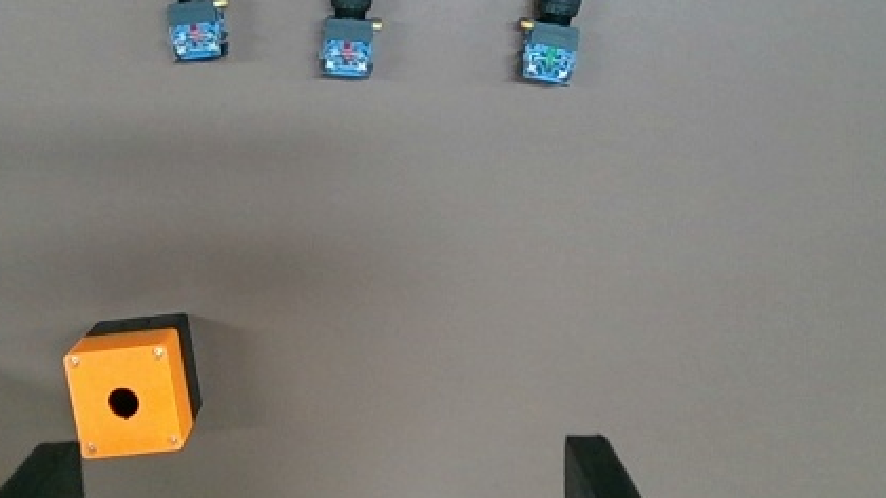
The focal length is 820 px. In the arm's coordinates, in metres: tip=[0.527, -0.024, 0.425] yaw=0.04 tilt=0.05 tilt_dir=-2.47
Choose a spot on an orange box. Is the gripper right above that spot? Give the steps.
Orange box: at (131, 368)
Going straight down, the gripper lands at: (382, 151)
Gap right in the picture: about -0.170 m
Gap up in the picture: about -0.140 m
Picture right, in the arm's axes = (cos(yaw), sin(yaw)) = (cos(0.04), sin(0.04)) = (0.999, 0.040)
Picture up, in the arm's axes = (-sin(yaw), cos(yaw)) = (-0.040, 0.999)
Move = gap right * picture right + gap up * picture up = -0.170 * (0.999, 0.040) + (-0.140) * (-0.040, 0.999) = (-0.164, -0.147) m
New position = tip + move = (0.527, -0.024) + (-0.164, -0.147) = (0.363, -0.171) m
Distance to move = sqrt((-0.164)^2 + (-0.147)^2) = 0.220 m
Lined up (within 0.02 m)? 0.220 >= 0.02, so no
